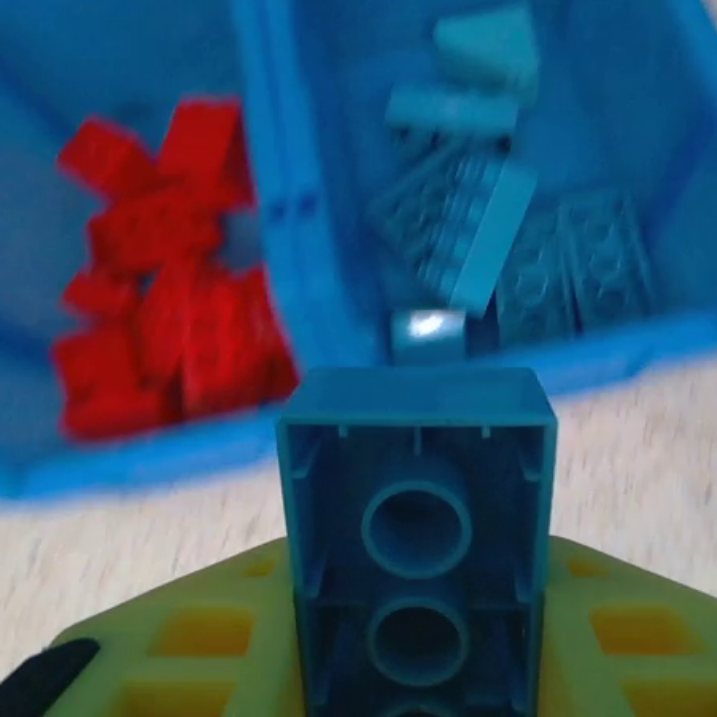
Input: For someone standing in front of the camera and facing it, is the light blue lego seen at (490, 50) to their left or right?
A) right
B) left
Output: B
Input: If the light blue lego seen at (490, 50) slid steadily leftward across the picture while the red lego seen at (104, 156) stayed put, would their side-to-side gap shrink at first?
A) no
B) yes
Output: B
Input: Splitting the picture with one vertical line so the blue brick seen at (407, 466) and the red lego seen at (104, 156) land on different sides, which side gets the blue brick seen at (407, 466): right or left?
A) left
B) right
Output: B
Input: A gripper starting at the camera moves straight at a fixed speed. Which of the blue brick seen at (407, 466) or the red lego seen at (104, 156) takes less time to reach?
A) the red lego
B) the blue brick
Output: B
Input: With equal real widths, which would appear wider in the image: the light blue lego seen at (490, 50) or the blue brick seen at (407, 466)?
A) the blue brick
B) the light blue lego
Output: A
